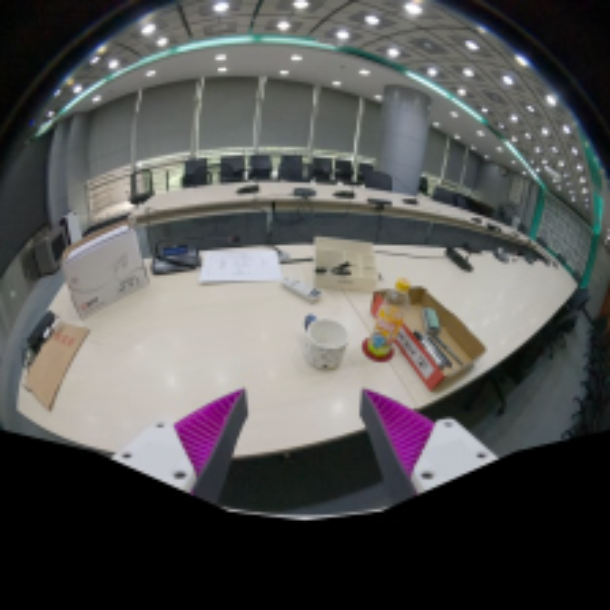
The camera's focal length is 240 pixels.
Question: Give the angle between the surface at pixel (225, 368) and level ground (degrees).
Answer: 0

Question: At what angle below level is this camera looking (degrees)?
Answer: 38

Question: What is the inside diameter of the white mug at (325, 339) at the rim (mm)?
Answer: 84

